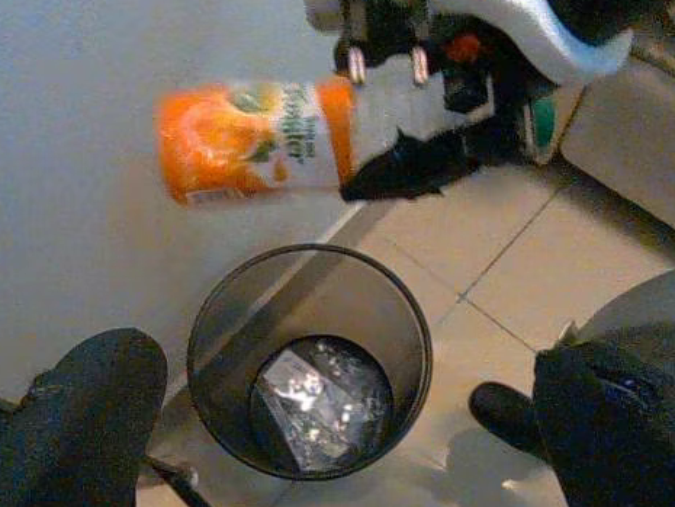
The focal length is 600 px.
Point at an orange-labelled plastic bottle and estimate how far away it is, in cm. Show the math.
Position in the image: (262, 140)
Edges: (155, 150), (354, 127)
Size in the image = √((354 − 155)² + (150 − 127)²) = 200 px
Actual size ≈ 9.1 cm
Distance from the camera = focal length × actual size / size in the image = 600 × 9.1 / 200 = 27.3 cm
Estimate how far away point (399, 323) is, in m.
0.73
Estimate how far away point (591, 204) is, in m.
0.89
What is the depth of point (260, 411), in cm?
81.1
